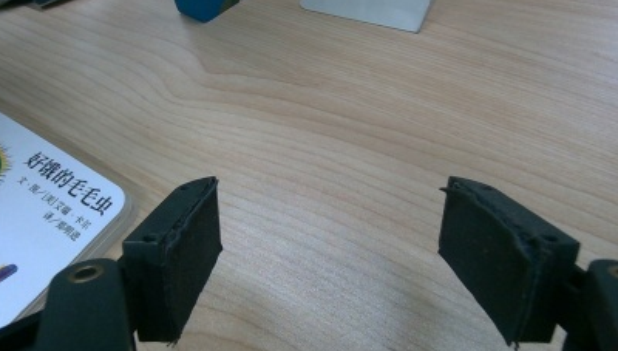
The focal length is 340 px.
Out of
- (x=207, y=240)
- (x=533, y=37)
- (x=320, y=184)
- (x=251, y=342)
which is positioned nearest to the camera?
(x=207, y=240)

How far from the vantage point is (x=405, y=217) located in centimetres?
13.8

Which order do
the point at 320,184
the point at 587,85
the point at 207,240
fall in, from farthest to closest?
the point at 587,85, the point at 320,184, the point at 207,240

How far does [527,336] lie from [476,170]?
0.094 meters

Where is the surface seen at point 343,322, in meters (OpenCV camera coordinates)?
(0.012, 0.051, 0.117)

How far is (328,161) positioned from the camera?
0.155 m

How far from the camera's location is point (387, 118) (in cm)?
16.8

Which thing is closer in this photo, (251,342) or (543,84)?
(251,342)

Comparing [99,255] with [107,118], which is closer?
[99,255]

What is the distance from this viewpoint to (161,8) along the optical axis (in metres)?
0.238

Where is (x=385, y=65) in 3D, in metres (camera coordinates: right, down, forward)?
(0.043, -0.062, 0.190)

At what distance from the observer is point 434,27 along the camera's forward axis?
0.207 meters

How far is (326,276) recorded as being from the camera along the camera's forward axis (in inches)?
4.97

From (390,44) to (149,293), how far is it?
0.187 meters

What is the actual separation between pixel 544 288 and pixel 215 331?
0.100 meters

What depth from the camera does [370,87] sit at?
181 millimetres

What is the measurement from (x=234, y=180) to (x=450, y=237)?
0.096 m

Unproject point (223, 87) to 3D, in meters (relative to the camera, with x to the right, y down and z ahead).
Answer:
(-0.048, -0.049, 0.187)

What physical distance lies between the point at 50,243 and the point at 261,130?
0.100 metres

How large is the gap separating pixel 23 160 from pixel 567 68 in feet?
0.898

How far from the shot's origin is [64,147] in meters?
0.169

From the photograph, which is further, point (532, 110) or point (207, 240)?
point (532, 110)

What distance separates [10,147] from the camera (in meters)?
0.153
